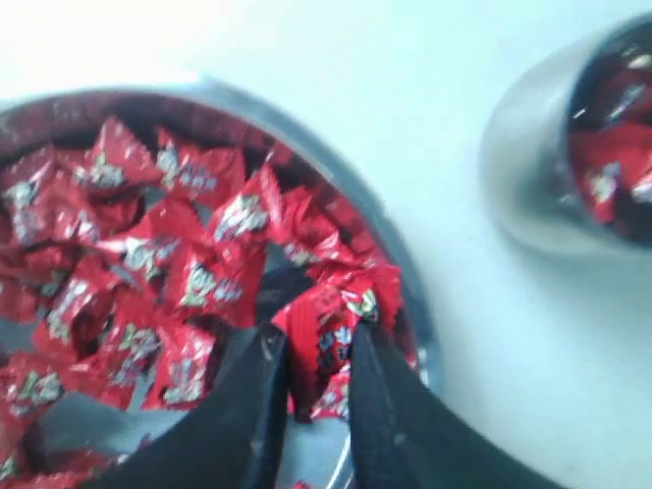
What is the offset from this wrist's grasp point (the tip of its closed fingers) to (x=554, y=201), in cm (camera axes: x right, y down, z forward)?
(6.6, -3.8, 2.5)

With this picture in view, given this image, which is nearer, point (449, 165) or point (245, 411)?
point (245, 411)

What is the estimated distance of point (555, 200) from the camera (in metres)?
0.144

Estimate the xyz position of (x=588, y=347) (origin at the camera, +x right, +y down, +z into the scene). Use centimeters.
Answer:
(11.1, 5.3, 21.4)

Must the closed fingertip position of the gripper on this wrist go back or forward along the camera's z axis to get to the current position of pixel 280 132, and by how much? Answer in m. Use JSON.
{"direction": "forward", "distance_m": 0.050}

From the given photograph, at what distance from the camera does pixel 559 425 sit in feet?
0.704

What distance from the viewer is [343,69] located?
210mm

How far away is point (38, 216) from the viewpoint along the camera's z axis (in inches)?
7.51

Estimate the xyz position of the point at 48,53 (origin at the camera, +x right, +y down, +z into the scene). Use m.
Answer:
(-0.115, -0.070, 0.211)

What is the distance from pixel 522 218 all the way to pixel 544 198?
0.025 metres

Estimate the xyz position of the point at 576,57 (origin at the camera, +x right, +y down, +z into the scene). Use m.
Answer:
(0.070, -0.046, 0.141)

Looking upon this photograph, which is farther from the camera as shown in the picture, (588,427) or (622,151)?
(588,427)

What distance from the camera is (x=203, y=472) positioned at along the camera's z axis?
6.1 centimetres

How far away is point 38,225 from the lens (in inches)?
7.53

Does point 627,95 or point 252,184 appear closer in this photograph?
point 627,95

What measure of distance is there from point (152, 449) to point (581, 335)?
0.650ft

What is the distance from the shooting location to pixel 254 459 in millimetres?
64

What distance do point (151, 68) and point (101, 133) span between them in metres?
0.042

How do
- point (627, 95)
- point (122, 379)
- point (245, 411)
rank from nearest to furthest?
1. point (245, 411)
2. point (627, 95)
3. point (122, 379)

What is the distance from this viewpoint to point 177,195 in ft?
0.651

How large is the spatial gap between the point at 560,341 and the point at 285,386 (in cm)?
15.9

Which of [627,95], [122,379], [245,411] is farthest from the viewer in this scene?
[122,379]

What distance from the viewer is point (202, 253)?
19.4cm

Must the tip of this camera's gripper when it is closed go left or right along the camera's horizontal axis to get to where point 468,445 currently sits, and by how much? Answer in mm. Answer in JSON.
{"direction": "right", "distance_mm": 20}

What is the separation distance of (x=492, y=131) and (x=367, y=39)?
0.067 metres

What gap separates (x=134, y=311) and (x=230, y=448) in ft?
0.472

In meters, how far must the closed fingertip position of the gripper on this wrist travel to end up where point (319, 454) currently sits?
0.108
